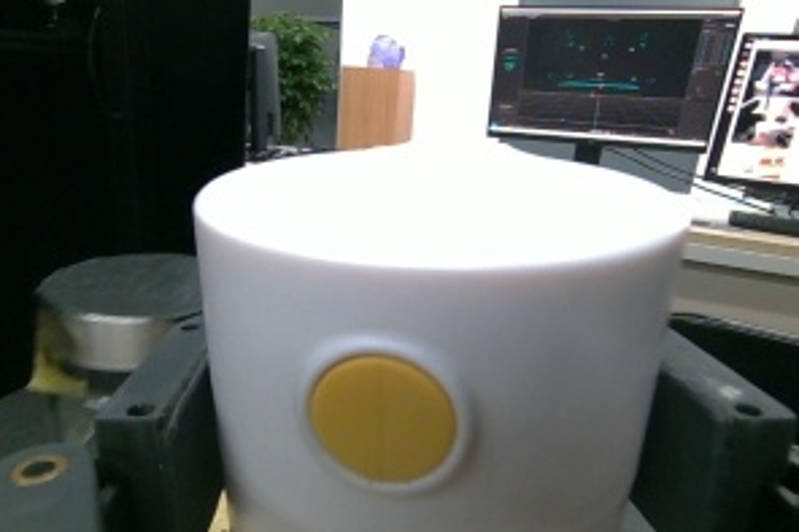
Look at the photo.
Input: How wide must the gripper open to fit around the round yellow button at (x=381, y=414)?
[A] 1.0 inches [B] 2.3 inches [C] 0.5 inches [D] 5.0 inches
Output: C
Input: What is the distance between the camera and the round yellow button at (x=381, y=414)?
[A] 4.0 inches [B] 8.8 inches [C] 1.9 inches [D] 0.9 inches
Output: C
